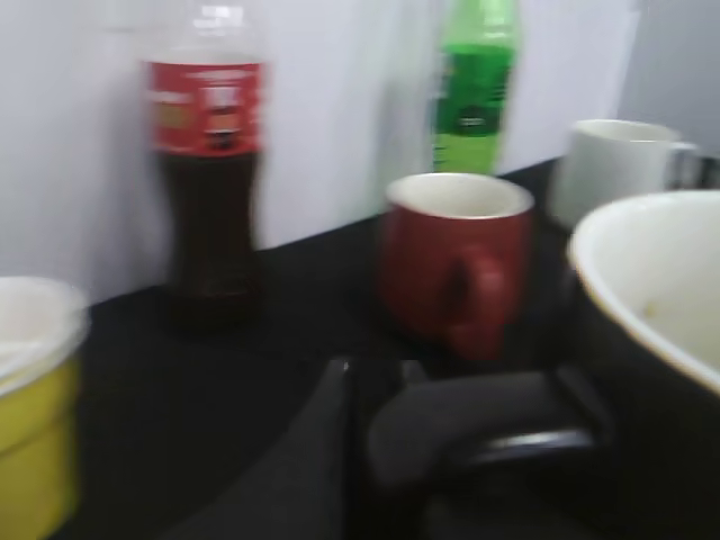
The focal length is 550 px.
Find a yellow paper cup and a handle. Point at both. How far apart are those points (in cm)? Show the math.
Yellow paper cup: pixel (43, 314), depth ≈ 21.3 cm
Handle: pixel (476, 338), depth ≈ 29.0 cm
Offset across the image ≈ 18.3 cm
Depth offset = 29.0 − 21.3 = 7.7 cm
Total distance = √(offset across the image² + depth offset²) = √(18.3² + 7.7²) = 19.9 cm
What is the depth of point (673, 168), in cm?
48.6
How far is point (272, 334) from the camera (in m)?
0.330
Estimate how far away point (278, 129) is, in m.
0.408
